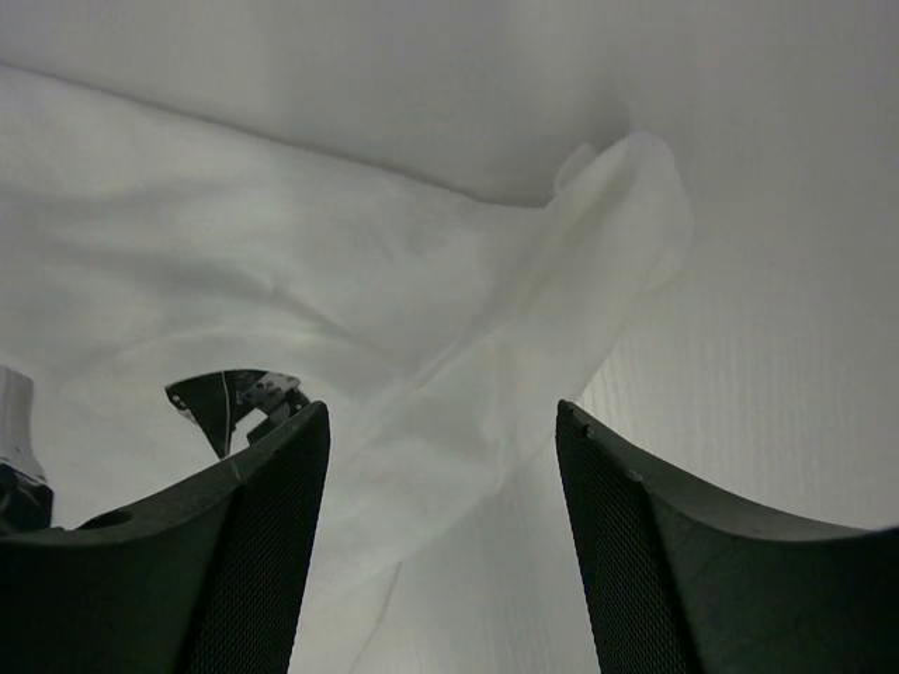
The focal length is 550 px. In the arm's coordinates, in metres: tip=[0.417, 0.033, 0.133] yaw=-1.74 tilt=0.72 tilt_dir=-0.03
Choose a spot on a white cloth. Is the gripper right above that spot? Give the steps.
White cloth: at (176, 246)
Spot straight below the gripper: (472, 343)
Gap right in the image ≈ -0.150 m
Gap up in the image ≈ 0.048 m
Image right, in the arm's axes = (cos(yaw), sin(yaw)) = (cos(-1.74), sin(-1.74)) = (-0.168, -0.986)
Image up, in the arm's axes = (-sin(yaw), cos(yaw)) = (0.986, -0.168)
Move = gap right × image right + gap up × image up = -0.150 × (-0.168, -0.986) + 0.048 × (0.986, -0.168) = (0.073, 0.140) m
Target = tip + move = (0.417, 0.033) + (0.073, 0.140) = (0.490, 0.173) m
Distance to move = √(0.073² + 0.140²) = 0.158 m
Lined up (within 0.02 m)? 0.158 ≥ 0.02, so no
